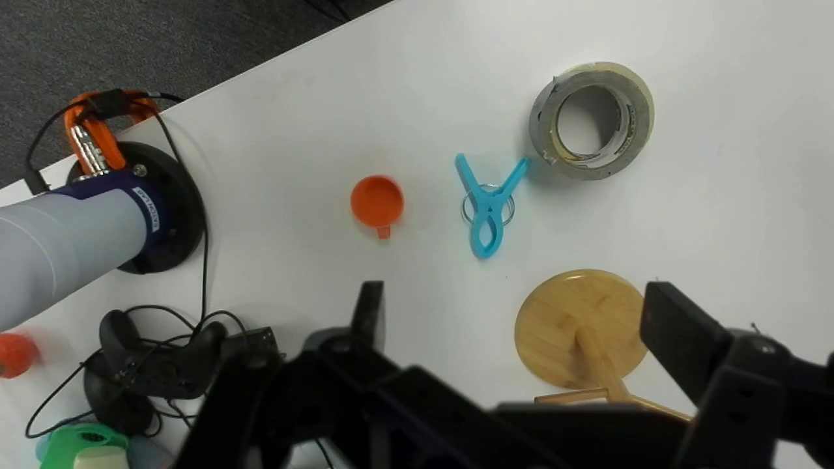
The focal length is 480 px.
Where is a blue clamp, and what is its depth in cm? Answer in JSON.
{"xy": [487, 199], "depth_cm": 52.5}
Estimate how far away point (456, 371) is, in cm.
62.3
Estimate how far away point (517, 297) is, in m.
0.585
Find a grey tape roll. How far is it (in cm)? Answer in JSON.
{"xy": [606, 75], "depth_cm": 43.2}
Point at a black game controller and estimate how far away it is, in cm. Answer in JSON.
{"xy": [169, 373], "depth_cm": 59.0}
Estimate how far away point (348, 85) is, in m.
0.509
